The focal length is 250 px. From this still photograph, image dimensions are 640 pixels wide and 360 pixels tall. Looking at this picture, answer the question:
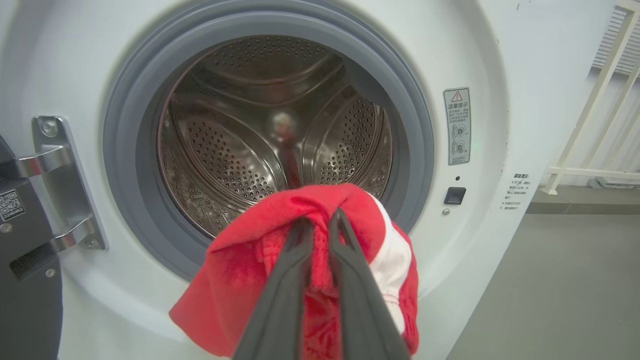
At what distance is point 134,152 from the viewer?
218 mm

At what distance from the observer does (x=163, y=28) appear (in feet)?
0.597

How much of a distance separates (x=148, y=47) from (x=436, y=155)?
0.284 metres

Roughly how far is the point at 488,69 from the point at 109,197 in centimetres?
38.6

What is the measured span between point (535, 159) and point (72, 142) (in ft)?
1.516

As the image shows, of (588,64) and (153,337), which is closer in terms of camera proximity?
(588,64)

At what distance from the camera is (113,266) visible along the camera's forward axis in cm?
26.8

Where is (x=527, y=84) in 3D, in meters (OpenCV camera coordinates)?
(0.195, -0.103, 0.221)

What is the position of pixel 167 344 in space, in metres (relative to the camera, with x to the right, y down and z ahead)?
(-0.203, 0.200, 0.311)

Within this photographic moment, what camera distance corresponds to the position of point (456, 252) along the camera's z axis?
0.317 metres

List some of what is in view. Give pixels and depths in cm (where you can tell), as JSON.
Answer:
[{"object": "red cloth", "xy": [235, 290]}, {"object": "steel drum", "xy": [269, 124], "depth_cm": 57.5}, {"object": "door hinge bracket", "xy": [60, 179], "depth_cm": 21.1}]

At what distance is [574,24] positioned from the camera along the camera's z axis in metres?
0.202

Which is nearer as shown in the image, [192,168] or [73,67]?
[73,67]

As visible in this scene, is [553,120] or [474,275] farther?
[474,275]

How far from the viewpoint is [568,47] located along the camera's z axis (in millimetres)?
210

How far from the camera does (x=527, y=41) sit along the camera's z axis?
0.204 meters

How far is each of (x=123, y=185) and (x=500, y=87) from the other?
14.67 inches

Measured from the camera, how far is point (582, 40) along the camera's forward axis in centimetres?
20.9
